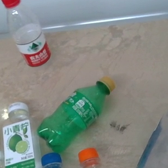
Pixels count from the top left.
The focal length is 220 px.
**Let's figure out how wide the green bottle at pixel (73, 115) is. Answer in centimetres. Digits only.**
6.0

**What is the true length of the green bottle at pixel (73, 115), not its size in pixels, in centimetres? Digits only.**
15.6

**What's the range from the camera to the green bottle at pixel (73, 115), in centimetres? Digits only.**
34.9

